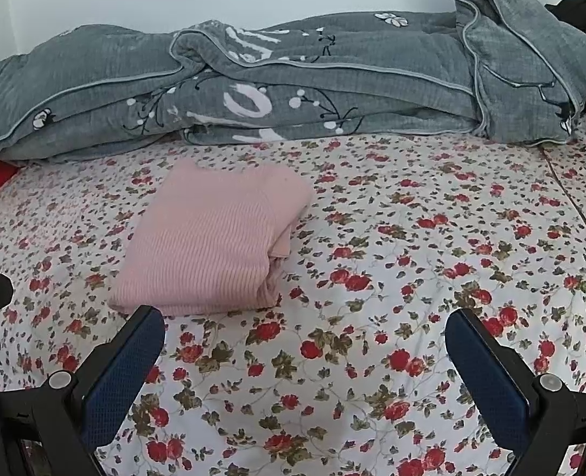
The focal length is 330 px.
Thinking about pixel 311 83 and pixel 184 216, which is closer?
pixel 184 216

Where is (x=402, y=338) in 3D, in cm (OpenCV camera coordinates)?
(9.6, 9.0, 27.6)

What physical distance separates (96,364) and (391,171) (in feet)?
1.642

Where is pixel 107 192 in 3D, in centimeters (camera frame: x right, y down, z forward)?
(-35.5, -8.1, 56.4)

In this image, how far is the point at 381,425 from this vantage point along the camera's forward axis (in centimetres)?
23.8

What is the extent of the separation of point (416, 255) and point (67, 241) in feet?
1.666

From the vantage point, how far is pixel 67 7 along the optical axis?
2.409 ft

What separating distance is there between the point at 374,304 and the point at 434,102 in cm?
44.8

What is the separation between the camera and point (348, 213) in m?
0.434

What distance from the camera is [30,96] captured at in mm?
571

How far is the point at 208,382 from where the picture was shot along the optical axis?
0.905 feet

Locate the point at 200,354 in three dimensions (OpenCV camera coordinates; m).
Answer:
(-0.087, 0.111, 0.294)

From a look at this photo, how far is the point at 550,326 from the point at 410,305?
0.148m

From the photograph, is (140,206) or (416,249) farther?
(140,206)

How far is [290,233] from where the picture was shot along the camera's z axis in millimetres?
388

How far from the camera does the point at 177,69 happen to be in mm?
631

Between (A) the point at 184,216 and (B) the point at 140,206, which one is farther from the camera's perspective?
(B) the point at 140,206

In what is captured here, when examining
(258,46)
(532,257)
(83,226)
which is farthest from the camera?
(258,46)

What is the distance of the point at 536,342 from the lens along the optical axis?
0.237m

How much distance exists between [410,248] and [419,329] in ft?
0.352

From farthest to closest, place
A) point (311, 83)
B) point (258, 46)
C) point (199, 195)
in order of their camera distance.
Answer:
1. point (258, 46)
2. point (311, 83)
3. point (199, 195)

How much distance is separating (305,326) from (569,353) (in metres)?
0.263

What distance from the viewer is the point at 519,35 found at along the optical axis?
0.446m
